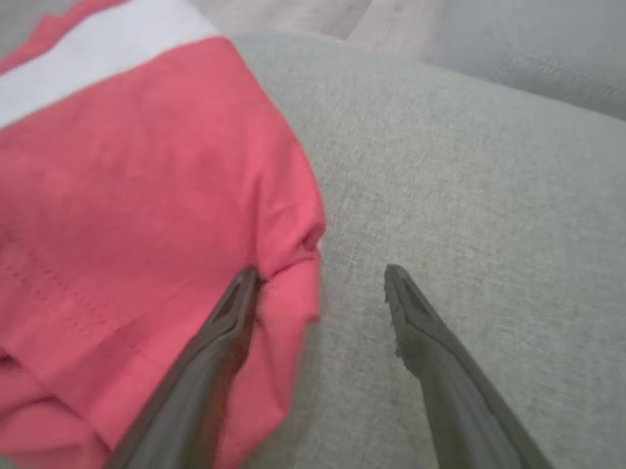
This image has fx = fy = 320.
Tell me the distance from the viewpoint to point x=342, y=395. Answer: 9.3 centimeters.
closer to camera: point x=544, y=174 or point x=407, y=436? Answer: Point x=407, y=436.
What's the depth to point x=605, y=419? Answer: 8.8 centimeters.
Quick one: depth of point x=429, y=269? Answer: 11.8 centimeters.
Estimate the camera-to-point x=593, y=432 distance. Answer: 8.6 centimeters.
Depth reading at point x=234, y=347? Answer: 7.7 centimeters.
